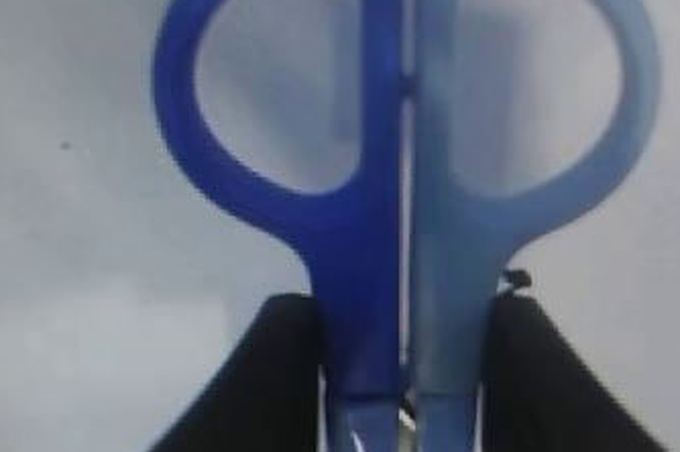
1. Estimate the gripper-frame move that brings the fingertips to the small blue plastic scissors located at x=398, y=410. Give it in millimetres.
left by 1 millimeter; down by 2 millimeters; back by 5 millimeters
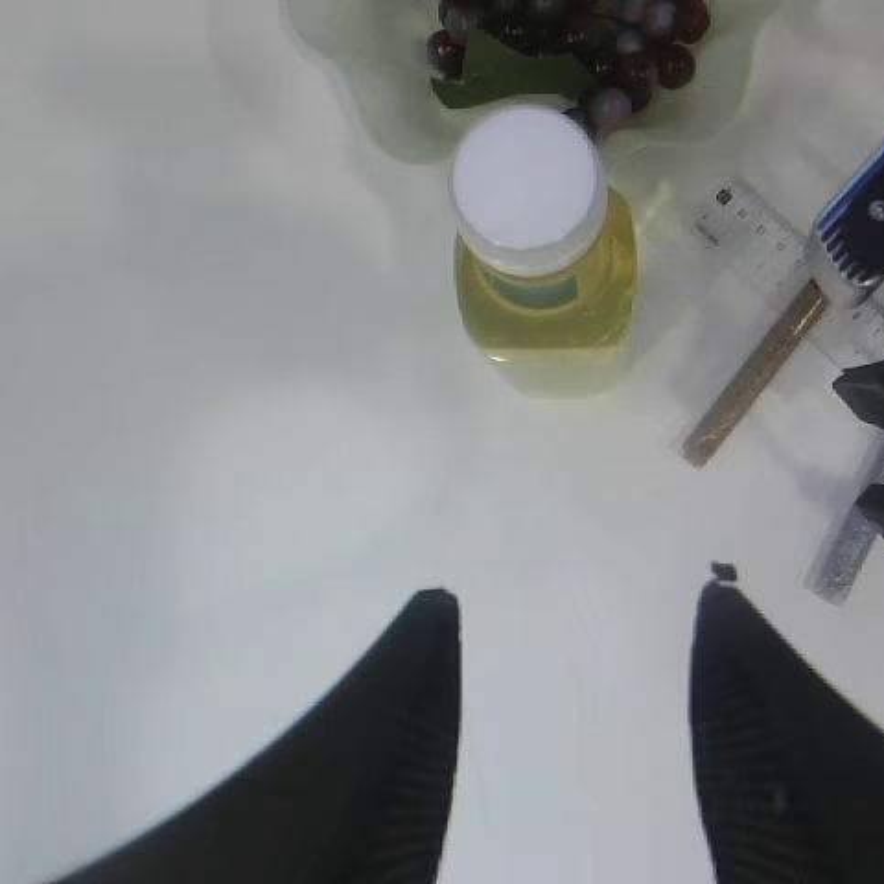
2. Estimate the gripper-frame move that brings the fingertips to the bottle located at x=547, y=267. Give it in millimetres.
left by 6 millimeters; up by 22 millimeters; forward by 136 millimeters
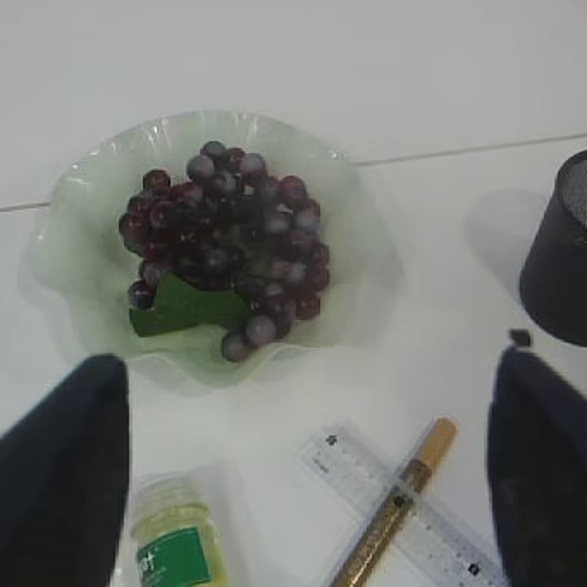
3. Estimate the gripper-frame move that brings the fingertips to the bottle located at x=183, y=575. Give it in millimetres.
left by 56 millimeters; down by 241 millimeters; forward by 206 millimeters
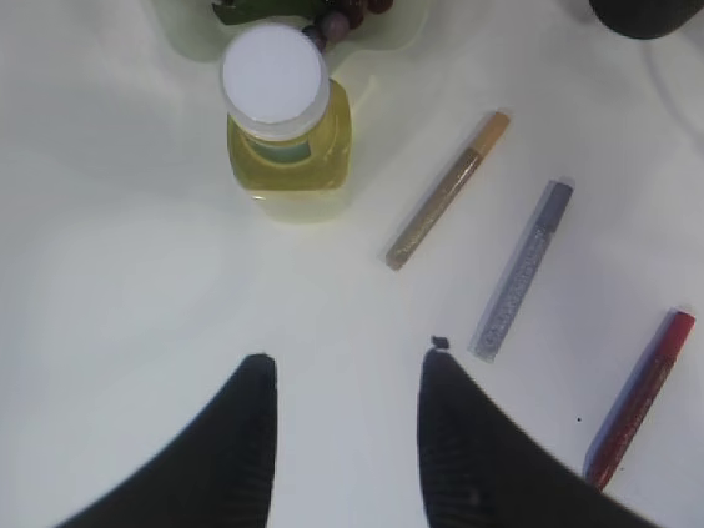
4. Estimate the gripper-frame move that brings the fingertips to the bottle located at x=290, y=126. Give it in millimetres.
left by 21 millimeters; up by 28 millimeters; forward by 128 millimeters
